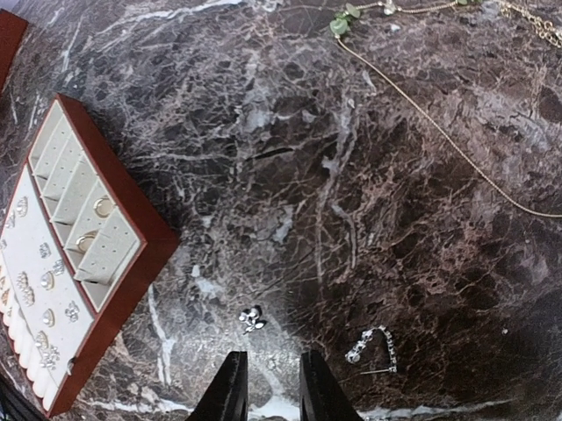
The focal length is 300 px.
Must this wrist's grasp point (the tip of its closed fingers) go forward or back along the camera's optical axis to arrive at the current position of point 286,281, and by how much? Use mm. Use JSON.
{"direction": "forward", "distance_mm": 27}

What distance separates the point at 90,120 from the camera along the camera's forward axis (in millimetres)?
176

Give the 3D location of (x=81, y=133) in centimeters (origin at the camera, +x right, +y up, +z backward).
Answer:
(-11.5, 4.6, -15.1)

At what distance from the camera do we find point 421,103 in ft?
0.348

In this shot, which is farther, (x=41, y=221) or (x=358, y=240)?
(x=41, y=221)

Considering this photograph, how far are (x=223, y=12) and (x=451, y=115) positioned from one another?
0.439 ft

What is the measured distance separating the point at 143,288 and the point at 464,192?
0.506ft

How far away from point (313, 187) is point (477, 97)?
0.261 ft

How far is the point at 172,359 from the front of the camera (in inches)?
5.49

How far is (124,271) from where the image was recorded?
0.412 ft

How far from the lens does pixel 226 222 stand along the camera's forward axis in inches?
5.26

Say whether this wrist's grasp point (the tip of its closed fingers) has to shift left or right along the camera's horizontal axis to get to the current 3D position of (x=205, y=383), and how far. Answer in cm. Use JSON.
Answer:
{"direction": "left", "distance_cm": 3.4}

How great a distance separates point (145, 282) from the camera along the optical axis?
5.60 inches

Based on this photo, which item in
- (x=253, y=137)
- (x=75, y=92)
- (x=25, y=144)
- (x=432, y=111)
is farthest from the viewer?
(x=25, y=144)

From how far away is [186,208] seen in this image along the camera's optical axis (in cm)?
14.2

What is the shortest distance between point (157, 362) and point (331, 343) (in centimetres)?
9.7

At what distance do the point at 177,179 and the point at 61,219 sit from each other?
8.8cm

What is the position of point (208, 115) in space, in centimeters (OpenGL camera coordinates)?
(-3.2, 4.8, -14.2)

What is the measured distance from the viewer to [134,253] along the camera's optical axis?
124mm

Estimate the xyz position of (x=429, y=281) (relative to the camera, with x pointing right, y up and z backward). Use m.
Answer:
(0.059, -0.026, -0.101)

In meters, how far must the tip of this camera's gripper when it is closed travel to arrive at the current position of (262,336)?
0.030

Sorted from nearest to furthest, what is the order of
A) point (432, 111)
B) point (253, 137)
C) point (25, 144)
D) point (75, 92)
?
point (432, 111) < point (253, 137) < point (75, 92) < point (25, 144)

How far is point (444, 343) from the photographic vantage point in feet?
0.313

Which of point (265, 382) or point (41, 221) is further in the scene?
point (41, 221)

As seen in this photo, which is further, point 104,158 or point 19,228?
point 19,228

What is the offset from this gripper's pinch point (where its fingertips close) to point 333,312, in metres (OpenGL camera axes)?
(0.024, 0.012, -0.019)

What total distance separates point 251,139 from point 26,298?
200mm
